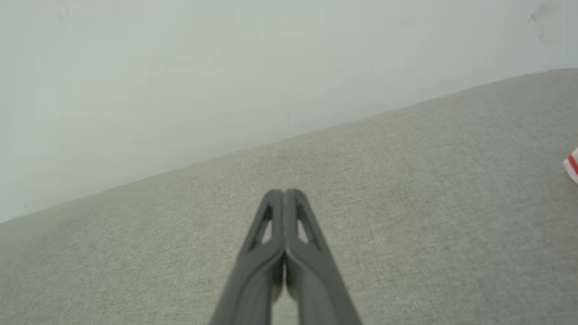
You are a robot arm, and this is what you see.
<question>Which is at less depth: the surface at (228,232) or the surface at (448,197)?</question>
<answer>the surface at (448,197)</answer>
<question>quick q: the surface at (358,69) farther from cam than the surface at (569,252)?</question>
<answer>yep</answer>
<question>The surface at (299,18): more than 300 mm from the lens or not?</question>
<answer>yep</answer>
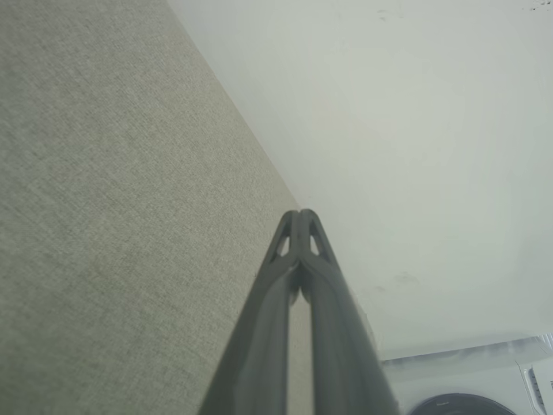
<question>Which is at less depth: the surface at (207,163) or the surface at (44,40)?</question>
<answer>the surface at (44,40)</answer>
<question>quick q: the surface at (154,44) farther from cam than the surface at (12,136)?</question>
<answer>yep</answer>
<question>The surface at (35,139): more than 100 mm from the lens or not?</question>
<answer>yep</answer>
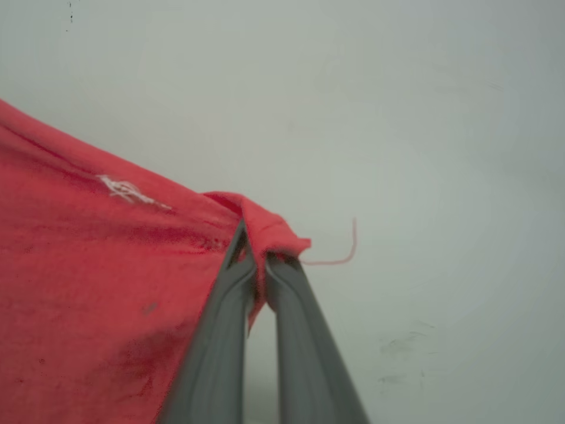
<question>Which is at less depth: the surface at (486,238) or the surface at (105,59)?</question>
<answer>the surface at (105,59)</answer>
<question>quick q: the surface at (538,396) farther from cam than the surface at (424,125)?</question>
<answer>yep</answer>
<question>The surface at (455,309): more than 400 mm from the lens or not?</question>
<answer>yep</answer>
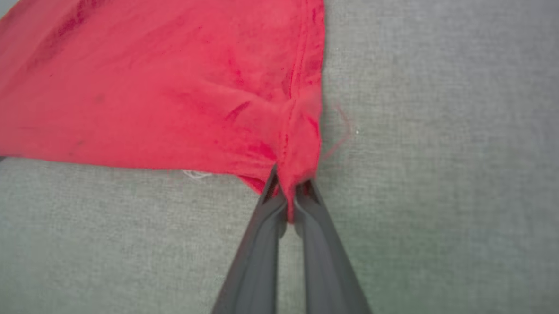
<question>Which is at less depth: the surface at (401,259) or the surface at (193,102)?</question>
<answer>the surface at (401,259)</answer>
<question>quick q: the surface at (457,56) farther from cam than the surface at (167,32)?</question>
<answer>nope</answer>
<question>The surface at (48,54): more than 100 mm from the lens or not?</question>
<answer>yep</answer>
